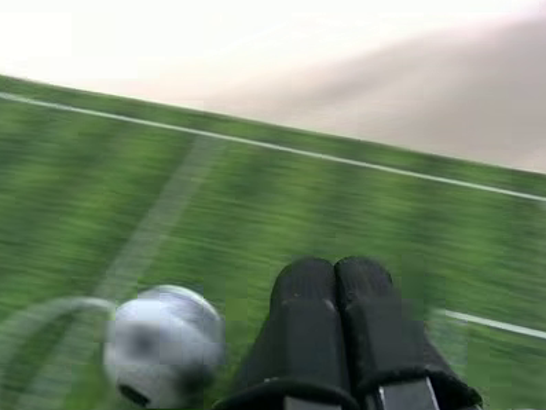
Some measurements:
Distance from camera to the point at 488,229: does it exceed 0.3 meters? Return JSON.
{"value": false}
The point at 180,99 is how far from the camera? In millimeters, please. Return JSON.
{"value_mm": 209}
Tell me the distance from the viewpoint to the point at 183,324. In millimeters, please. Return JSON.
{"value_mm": 106}
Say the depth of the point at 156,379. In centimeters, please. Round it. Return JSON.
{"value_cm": 10}
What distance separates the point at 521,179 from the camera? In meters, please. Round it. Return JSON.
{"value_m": 0.16}
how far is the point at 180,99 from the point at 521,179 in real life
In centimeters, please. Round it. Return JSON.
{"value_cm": 12}
